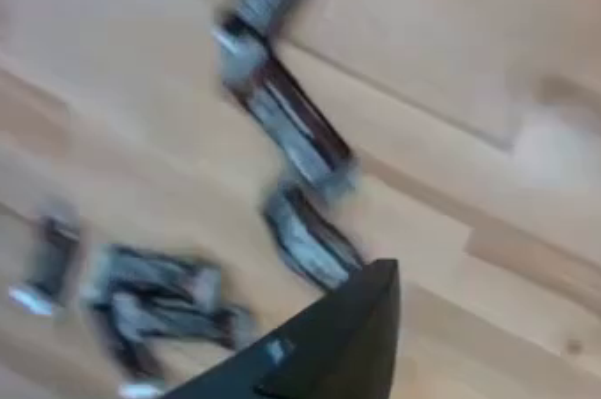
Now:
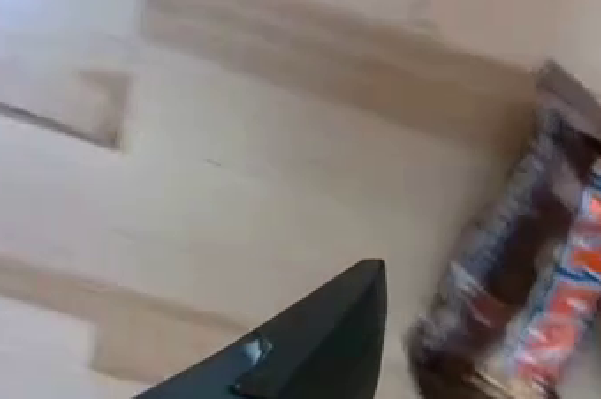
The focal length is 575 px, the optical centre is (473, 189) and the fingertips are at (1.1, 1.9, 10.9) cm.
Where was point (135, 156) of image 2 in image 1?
[518, 157]
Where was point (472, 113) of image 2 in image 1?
out of view
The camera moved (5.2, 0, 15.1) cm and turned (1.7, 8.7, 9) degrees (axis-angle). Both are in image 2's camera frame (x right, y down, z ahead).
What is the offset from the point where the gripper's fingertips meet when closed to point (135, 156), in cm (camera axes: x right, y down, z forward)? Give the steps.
In image 1: (518, 157)
Lens distortion: small
With the camera's turn undone = (518, 157) rotated by (-1.7, -8.7, -9) degrees = (427, 174)
Parallax in x = 427 - 135 = 292 px
Pixels from centre = 427 - 473 = -46 px
Depth = (focal length × move right - pixels from centre × move ahead) / parallax = (575 × 5.2 - (-46) × 15.1) / 292 = (2990 - (-694.6)) / 292 = 3684.6 / 292 = 12.6 cm
Right of the camera = (x - centre x) × depth / focal length = (135 - 473) × 12.6 / 575 = -7.4 cm
Down from the camera = (y - centre y) × depth / focal length = (156 - 189) × 12.6 / 575 = -0.7 cm
Offset = (right, down, depth) - fingertips = (-7.4, -0.7, 12.6) - (1.1, 1.9, 10.9) = (-8.5, -2.6, 1.7) cm
Is that point where the fingertips would close? no
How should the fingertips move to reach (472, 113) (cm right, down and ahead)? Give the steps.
In image 1: out of view, so can't triangulate
Depth ≈ 12.0 cm
Right of the camera = (x - centre x) × depth / focal length = (472 - 473) × 12.0 / 575 = 0.0 cm
Down from the camera = (y - centre y) × depth / focal length = (113 - 189) × 12.0 / 575 = -1.6 cm
Offset = (right, down, depth) - fingertips = (0.0, -1.6, 12.0) - (1.1, 1.9, 10.9) = (-1.1, -3.5, 1.1) cm
Is that point where the fingertips would close? no
